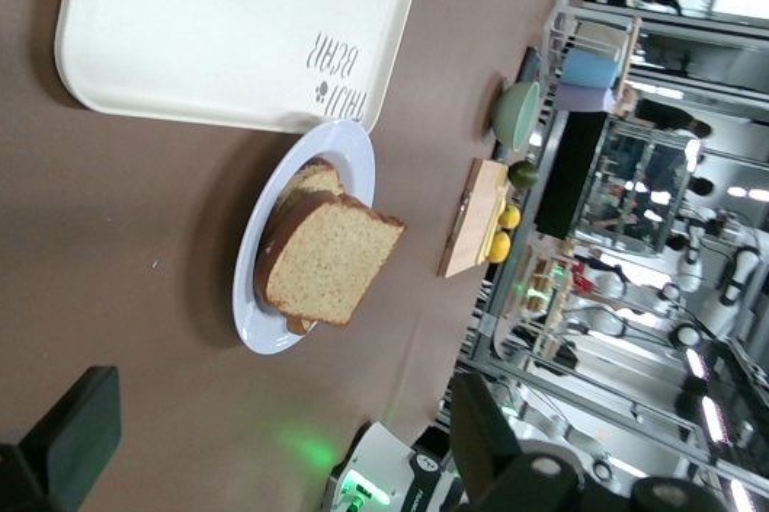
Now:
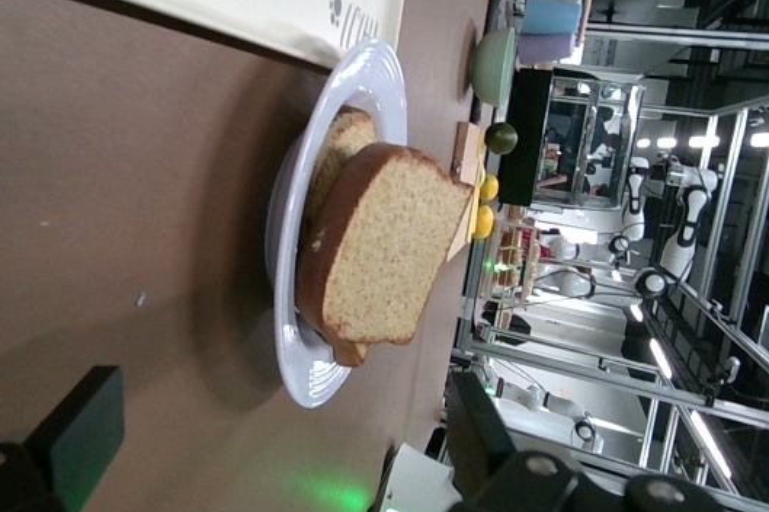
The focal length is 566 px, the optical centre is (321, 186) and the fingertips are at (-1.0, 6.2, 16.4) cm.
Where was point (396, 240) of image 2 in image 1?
[328, 255]
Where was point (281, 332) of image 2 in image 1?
[237, 301]
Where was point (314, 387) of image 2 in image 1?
[267, 342]
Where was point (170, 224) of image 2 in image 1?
[178, 225]
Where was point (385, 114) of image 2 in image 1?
[353, 165]
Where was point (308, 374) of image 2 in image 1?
[263, 332]
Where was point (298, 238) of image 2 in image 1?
[258, 243]
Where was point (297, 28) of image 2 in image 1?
[284, 109]
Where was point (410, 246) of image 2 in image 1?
[342, 260]
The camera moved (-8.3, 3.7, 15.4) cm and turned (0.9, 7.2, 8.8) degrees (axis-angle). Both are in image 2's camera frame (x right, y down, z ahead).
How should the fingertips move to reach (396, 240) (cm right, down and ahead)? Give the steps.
Match in image 1: (328, 255)
Lens distortion: small
Without the rotation = (328, 255) rotated by (-0.9, -7.2, -8.8) degrees = (268, 268)
Disparity in x = 268 − 396 = -128 px
Pixels from centre = 268 − 321 = -53 px
Depth = (focal length × move right − pixels from centre × move ahead) ÷ disparity = (566 × (-8.3) − (-53) × 15.4) ÷ (-128) = (-4697.8 − (-816.2)) ÷ (-128) = -3881.6 ÷ (-128) = 30.3 cm
Right of the camera = (x − centre x) × depth ÷ focal length = (396 − 321) × 30.3 ÷ 566 = 4.0 cm
Down from the camera = (y − centre y) × depth ÷ focal length = (240 − 186) × 30.3 ÷ 566 = 2.9 cm
Offset = (right, down, depth) − fingertips = (4.0, 2.9, 30.3) − (-1.0, 6.2, 16.4) = (5.0, -3.3, 13.9) cm
Between the fingers? no
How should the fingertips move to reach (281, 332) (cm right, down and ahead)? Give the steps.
Match in image 1: (237, 301)
Lens distortion: small
Without the rotation = (237, 301) rotated by (-0.9, -7.2, -8.8) degrees = (182, 331)
Disparity in x = 182 − 281 = -99 px
Pixels from centre = 182 − 321 = -139 px
Depth = (focal length × move right − pixels from centre × move ahead) ÷ disparity = (566 × (-8.3) − (-139) × 15.4) ÷ (-99) = (-4697.8 − (-2140.6)) ÷ (-99) = -2557.2 ÷ (-99) = 25.8 cm
Right of the camera = (x − centre x) × depth ÷ focal length = (281 − 321) × 25.8 ÷ 566 = -1.8 cm
Down from the camera = (y − centre y) × depth ÷ focal length = (332 − 186) × 25.8 ÷ 566 = 6.7 cm
Offset = (right, down, depth) − fingertips = (-1.8, 6.7, 25.8) − (-1.0, 6.2, 16.4) = (-0.8, 0.5, 9.4) cm
Between the fingers? no
